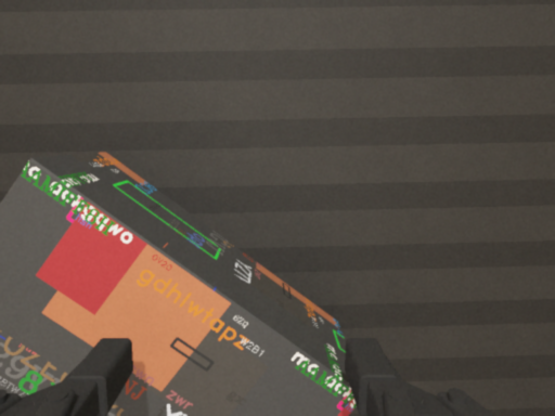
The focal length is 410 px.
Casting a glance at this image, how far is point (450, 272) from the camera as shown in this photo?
0.21 m

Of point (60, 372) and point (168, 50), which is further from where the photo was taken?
point (168, 50)

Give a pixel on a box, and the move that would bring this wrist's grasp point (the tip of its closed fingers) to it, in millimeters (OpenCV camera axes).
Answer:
[155, 294], offset (-30, -19, 7)

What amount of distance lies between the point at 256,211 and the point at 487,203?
0.382 ft

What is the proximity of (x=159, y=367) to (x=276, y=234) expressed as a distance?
8.5 centimetres

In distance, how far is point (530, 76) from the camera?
195 millimetres

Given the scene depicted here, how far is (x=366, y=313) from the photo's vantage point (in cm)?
21.3

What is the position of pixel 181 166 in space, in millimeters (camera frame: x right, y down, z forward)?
(-47, -20, 198)

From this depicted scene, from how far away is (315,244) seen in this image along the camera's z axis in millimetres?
206

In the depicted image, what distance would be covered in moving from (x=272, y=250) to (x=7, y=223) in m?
0.11

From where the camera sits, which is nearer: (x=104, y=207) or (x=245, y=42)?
(x=104, y=207)

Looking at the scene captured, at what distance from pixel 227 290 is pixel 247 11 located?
5.01 inches

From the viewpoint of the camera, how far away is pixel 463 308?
8.43 inches

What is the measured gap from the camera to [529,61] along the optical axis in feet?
0.64

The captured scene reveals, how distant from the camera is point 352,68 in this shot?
0.632ft

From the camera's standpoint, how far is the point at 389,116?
0.645 ft

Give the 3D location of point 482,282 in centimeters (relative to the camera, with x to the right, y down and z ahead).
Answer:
(10.7, 3.9, 21.2)

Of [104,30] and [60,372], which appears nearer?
[60,372]
